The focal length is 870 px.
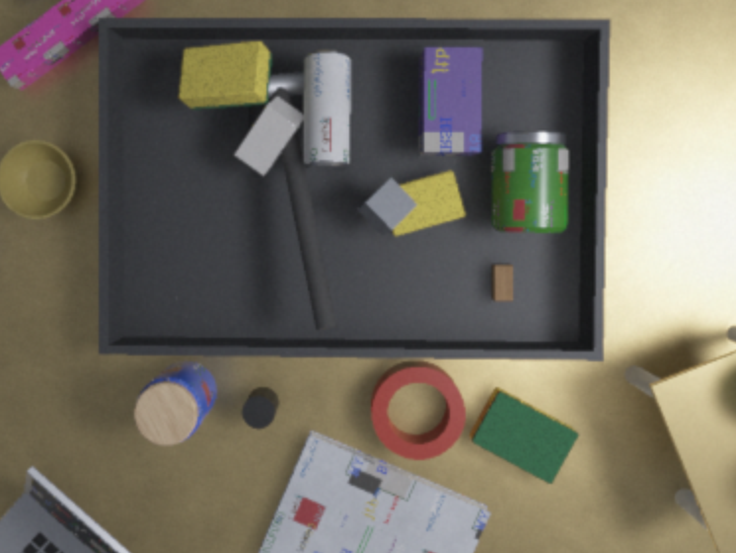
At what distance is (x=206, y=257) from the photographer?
1104 mm

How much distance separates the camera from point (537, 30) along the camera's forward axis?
1.031m

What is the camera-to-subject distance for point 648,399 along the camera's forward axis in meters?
1.132

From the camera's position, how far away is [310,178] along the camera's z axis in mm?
1098

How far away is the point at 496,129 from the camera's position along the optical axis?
109.8 centimetres

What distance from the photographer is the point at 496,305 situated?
3.660 feet

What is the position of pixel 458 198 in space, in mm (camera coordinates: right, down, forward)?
(110, -95, 1065)

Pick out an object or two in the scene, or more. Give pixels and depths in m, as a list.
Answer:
- box (450, 101): 1.023 m
- sponge (431, 202): 1.065 m
- book (373, 532): 1.114 m

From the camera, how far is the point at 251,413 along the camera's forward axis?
3.500ft

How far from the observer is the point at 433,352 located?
1046 millimetres
